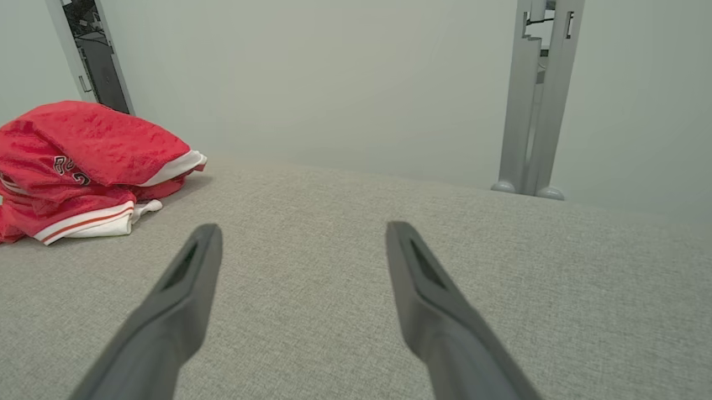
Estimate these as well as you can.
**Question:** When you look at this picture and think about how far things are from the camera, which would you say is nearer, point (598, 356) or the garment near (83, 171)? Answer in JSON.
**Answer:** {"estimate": "point (598, 356)"}

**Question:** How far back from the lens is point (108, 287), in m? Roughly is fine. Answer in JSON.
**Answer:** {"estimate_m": 0.32}

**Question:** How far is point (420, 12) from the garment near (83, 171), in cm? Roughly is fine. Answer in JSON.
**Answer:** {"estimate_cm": 54}

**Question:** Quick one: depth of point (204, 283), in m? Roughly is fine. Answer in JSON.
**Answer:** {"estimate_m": 0.09}

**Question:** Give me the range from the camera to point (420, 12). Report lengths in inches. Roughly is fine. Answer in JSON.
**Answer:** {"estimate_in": 26}

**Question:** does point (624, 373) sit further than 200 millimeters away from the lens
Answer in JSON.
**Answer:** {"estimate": true}

